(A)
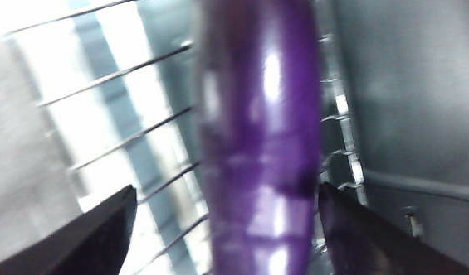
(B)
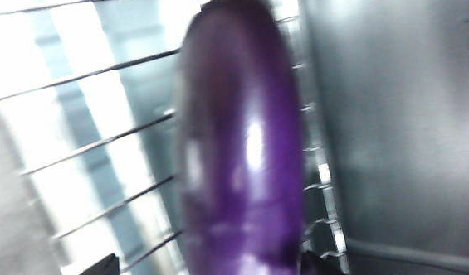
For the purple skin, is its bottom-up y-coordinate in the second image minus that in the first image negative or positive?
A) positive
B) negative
B) negative
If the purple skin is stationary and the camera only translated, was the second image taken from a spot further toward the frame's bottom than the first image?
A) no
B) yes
A) no
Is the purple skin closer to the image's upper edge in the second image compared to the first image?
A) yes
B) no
B) no
